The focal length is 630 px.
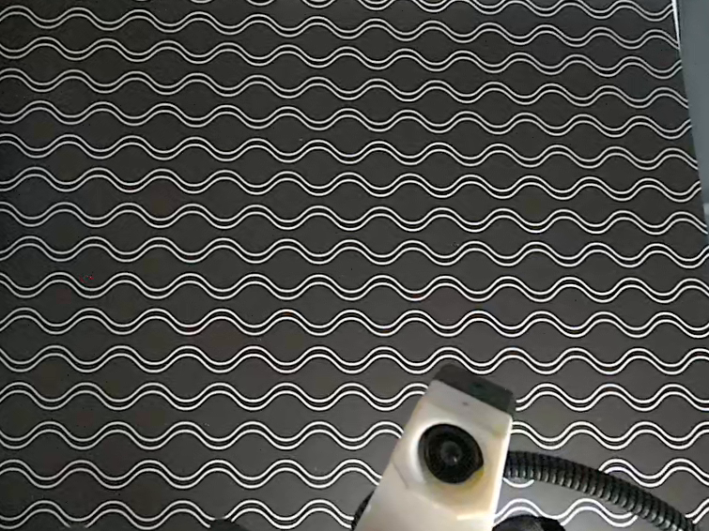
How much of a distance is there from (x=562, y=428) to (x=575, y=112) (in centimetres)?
38.6

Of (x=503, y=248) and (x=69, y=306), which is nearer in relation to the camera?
(x=69, y=306)

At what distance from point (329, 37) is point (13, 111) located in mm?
417

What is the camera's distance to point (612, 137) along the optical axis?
87.2 cm

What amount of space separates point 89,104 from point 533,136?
58.3cm

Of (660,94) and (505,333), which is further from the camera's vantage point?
(660,94)

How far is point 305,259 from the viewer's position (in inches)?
31.34

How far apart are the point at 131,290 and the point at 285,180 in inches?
9.09

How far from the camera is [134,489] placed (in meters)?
0.746

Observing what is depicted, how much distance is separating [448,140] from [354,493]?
43.3 cm

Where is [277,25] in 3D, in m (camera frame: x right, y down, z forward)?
(-0.107, -0.305, 0.820)

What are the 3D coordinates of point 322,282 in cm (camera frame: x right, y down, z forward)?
(-4.5, 1.7, 79.7)

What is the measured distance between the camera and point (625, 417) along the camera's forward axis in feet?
2.696

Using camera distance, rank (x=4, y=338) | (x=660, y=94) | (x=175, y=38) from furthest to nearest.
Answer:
(x=660, y=94) > (x=175, y=38) > (x=4, y=338)

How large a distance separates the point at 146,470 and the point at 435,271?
1.372ft

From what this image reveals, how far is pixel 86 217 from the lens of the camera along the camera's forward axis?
755mm

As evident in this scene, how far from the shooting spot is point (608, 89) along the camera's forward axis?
0.883 m

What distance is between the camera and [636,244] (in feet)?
2.795

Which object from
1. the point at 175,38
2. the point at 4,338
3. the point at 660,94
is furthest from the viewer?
the point at 660,94

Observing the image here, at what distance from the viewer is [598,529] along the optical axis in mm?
805

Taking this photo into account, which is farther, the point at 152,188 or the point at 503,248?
the point at 503,248

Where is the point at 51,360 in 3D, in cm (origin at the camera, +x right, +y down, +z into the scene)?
(-36.6, 10.5, 73.6)

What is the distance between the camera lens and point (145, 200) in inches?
30.30
